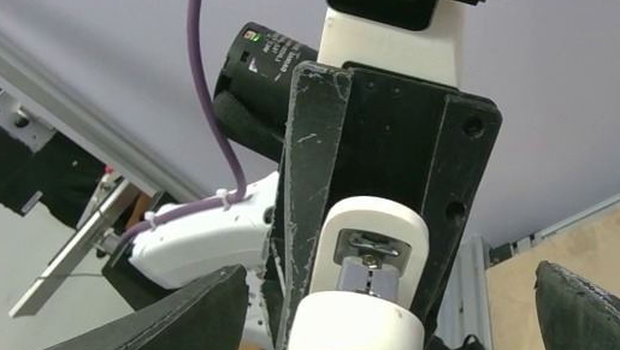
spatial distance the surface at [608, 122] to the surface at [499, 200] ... 189 millimetres
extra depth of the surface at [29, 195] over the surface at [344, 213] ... 1034 millimetres
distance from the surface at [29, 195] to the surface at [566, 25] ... 1071 millimetres
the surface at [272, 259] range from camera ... 229 millimetres
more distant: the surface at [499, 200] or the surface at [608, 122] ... The surface at [499, 200]
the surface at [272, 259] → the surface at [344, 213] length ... 99 millimetres
